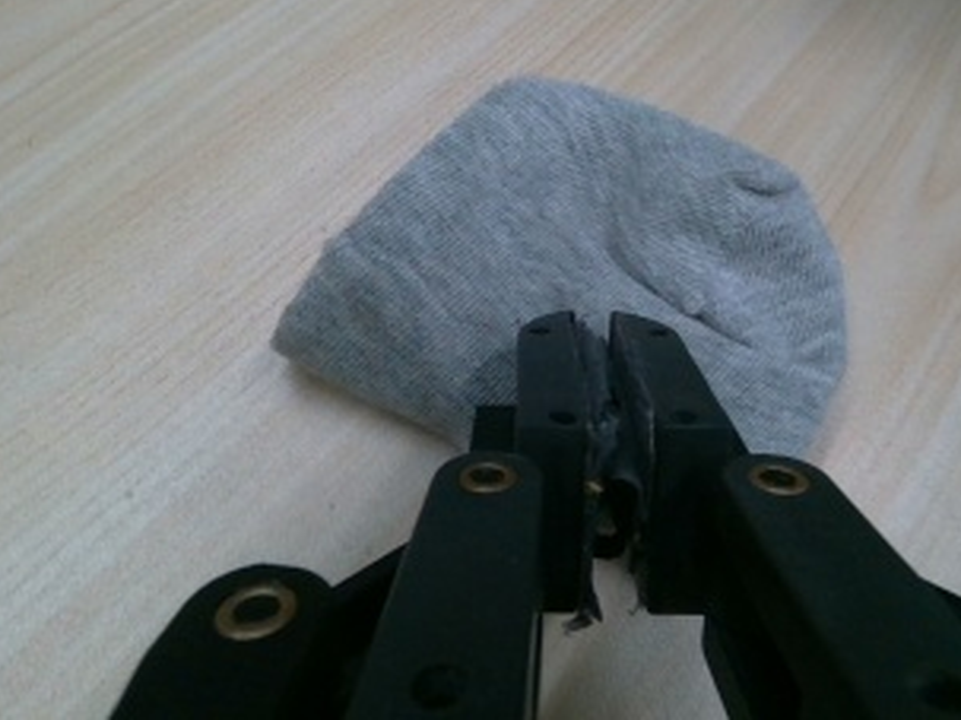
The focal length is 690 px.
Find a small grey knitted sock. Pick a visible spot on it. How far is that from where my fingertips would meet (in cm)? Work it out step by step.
Where the fingertips would meet: pixel (594, 385), depth ≈ 11.4 cm
Small grey knitted sock: pixel (575, 204), depth ≈ 10.0 cm
Ahead = object depth - fingertip depth = 10.0 - 11.4 = -1.4 cm
Right of the fingertips ≈ -0.4 cm
Down from the fingertips ≈ -2.7 cm
Distance = √(ahead² + right² + down²) = √((-1.4)² + (-0.4)² + (-2.7)²) = 3.1 cm
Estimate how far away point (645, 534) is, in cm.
7.6
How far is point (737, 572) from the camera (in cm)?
6.6
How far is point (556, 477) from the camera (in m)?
0.07
